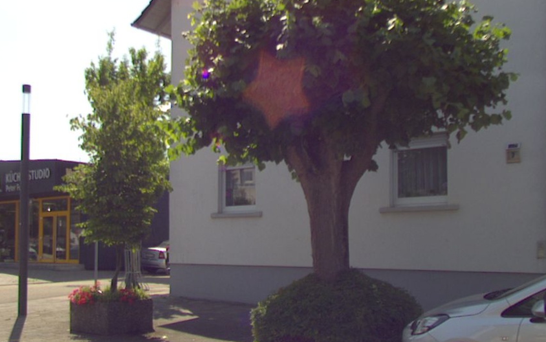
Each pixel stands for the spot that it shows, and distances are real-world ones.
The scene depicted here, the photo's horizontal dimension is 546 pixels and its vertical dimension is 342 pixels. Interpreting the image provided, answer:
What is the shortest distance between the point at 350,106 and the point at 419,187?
14.9ft

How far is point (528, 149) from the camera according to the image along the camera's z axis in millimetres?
10215

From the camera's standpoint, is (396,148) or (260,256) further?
(260,256)

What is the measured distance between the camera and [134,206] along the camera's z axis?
33.9 feet

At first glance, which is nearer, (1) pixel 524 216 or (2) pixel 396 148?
(2) pixel 396 148

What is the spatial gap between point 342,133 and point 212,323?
4.88m

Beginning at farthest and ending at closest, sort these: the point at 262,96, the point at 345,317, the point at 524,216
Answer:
1. the point at 524,216
2. the point at 262,96
3. the point at 345,317

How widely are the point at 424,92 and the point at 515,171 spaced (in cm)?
297

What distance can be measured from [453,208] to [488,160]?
903mm

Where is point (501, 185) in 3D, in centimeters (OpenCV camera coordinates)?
(356, 24, 1040)

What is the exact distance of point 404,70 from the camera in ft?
24.2

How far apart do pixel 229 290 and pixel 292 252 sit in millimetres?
1860

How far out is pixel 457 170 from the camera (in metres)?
10.8

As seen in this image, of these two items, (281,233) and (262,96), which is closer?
(262,96)

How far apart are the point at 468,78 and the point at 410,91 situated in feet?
4.21

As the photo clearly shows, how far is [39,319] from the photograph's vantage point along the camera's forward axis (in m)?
12.3

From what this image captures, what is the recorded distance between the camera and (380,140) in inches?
328

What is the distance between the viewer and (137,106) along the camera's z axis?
1039 centimetres

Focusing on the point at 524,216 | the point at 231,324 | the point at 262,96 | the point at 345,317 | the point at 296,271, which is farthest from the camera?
the point at 296,271

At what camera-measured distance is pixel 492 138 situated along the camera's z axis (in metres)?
10.5

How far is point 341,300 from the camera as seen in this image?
305 inches

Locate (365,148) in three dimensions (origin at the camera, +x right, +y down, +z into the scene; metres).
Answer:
(1.14, -0.26, 8.21)

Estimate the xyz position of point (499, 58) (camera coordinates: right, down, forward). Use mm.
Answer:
(2572, -1229, 7683)
